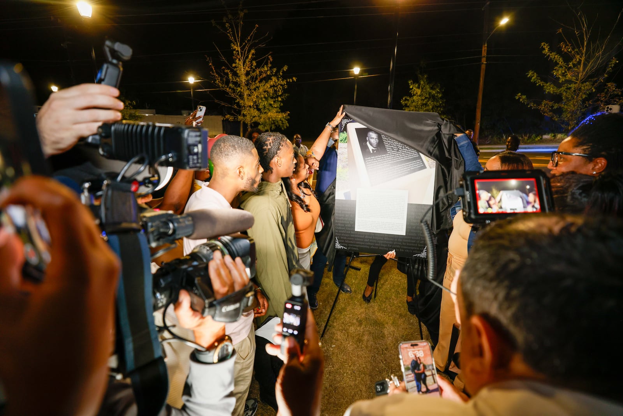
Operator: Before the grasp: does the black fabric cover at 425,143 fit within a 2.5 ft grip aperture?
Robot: No
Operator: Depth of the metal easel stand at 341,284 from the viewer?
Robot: 7.5 ft
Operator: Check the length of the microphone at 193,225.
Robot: 1.0 ft
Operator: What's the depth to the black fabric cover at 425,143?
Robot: 6.6 ft
